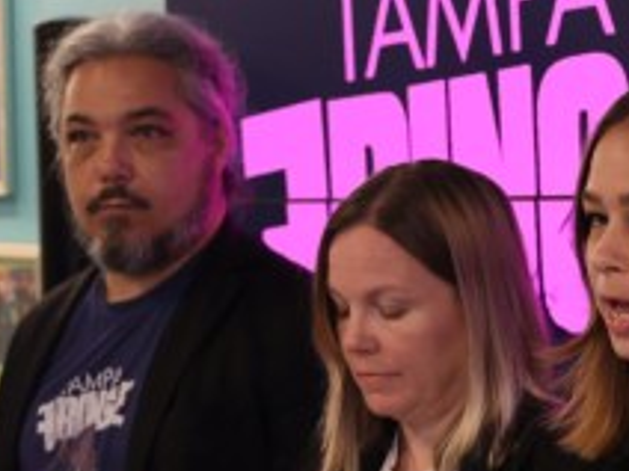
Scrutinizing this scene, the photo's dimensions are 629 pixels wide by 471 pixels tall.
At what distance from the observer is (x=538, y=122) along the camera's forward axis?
2.79 metres

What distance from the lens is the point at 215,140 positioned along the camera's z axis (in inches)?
107

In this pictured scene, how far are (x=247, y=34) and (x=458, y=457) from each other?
4.22 ft

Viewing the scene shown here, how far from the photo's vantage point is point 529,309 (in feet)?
7.33

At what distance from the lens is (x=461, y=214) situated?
2.20m

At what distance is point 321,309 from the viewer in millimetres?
2271

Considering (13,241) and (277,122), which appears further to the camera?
(13,241)

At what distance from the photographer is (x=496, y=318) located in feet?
7.18

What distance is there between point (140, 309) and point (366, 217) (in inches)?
19.4

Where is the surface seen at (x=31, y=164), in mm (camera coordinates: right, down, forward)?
(-571, -142, 4032)

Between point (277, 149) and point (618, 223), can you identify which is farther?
point (277, 149)

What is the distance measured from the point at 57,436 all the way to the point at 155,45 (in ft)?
1.78

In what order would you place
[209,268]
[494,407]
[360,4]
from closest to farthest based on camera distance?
1. [494,407]
2. [209,268]
3. [360,4]

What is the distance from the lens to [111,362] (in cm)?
259

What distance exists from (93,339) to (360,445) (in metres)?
0.57

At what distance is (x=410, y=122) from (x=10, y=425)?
0.75 metres

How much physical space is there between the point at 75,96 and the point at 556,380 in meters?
0.81

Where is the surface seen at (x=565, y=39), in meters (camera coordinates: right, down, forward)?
(0.35, -0.27, 2.76)

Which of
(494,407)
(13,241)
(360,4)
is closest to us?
(494,407)

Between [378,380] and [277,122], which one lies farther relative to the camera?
[277,122]

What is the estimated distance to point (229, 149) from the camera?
276 centimetres

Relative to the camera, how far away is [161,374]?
250cm

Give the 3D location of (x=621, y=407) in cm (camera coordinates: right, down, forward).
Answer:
(29, 16, 187)
